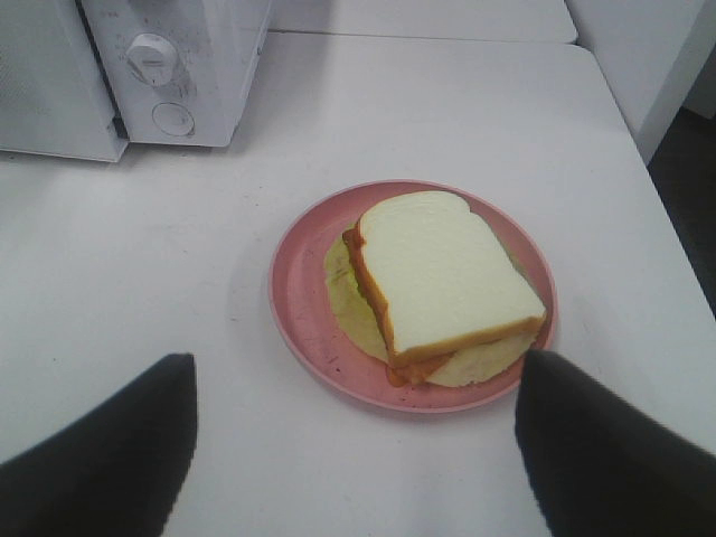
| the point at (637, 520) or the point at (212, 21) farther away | point at (212, 21) |
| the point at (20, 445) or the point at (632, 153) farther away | point at (632, 153) |
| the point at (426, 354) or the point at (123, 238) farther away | point at (123, 238) |
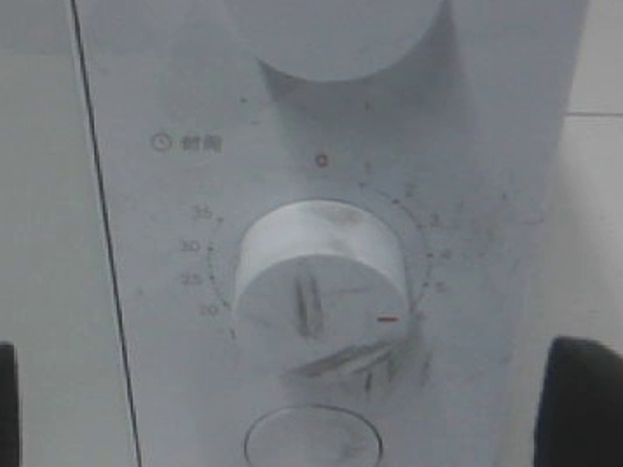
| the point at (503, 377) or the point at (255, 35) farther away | point at (503, 377) |
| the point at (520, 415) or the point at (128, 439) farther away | point at (520, 415) |
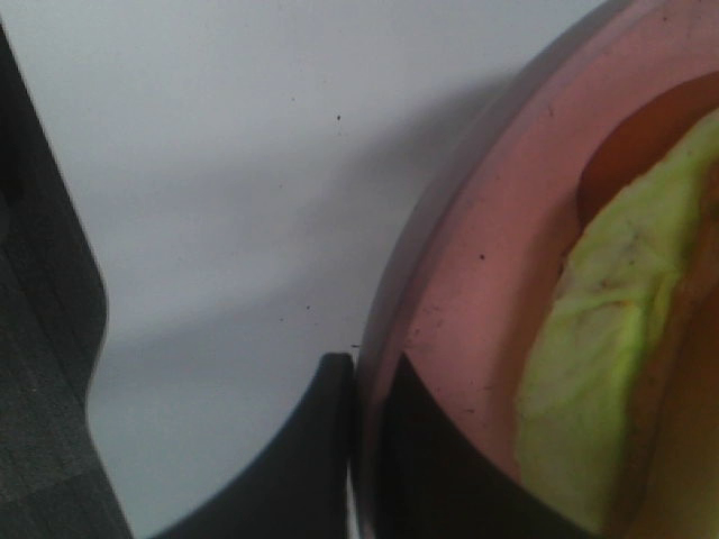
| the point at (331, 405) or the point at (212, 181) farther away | point at (212, 181) |
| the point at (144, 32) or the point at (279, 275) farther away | point at (279, 275) |
